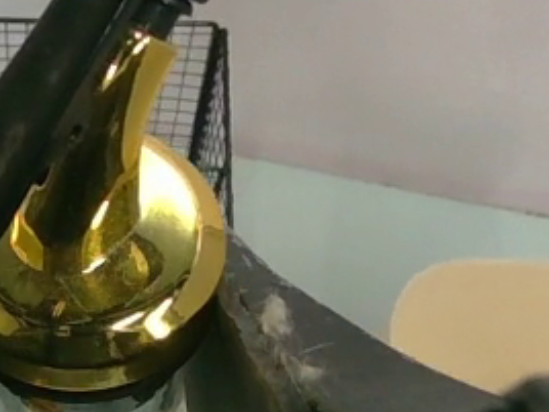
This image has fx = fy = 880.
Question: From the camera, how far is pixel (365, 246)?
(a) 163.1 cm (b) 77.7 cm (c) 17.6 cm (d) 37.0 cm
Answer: (b)

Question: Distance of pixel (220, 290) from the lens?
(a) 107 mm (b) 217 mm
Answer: (a)

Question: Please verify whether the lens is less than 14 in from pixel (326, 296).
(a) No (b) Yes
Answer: (a)

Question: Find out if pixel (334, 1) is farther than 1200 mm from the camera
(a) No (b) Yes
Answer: (a)

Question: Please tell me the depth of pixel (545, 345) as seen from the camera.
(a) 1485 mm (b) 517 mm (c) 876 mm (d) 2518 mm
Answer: (b)

